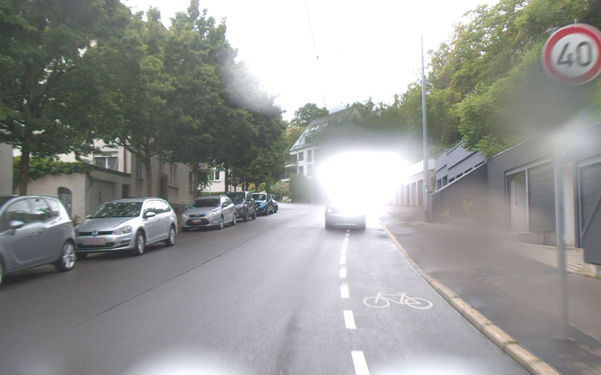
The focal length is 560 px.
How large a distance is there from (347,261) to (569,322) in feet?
23.0

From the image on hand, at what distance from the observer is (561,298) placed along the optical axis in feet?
24.9

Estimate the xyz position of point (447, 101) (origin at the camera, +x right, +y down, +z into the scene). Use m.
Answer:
(17.20, -9.63, 65.78)

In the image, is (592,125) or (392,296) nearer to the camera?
(392,296)

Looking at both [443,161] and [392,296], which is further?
[443,161]

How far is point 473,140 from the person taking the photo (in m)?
27.7

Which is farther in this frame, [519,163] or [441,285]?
[519,163]

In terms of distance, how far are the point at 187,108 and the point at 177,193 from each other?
41.6ft

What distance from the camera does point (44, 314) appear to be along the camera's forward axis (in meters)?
7.22

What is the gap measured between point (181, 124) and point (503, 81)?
1515 centimetres

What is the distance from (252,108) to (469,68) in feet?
45.9

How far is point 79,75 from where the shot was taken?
1571 cm

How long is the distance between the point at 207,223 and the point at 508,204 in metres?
13.0

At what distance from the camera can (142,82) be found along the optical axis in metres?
17.7

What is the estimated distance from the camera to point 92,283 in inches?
385

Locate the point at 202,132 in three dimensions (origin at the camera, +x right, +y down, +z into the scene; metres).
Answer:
(-4.97, -2.67, 28.52)

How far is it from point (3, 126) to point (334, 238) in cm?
1028

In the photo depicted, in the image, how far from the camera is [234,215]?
91.9ft

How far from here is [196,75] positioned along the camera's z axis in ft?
78.8

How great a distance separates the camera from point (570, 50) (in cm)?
574

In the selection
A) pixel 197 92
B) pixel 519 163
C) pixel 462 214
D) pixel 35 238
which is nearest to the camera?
pixel 35 238

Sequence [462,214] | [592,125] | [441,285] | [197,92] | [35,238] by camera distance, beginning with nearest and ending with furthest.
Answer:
[441,285]
[35,238]
[592,125]
[197,92]
[462,214]

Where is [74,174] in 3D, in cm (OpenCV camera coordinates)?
(-1045, -56, 2599)
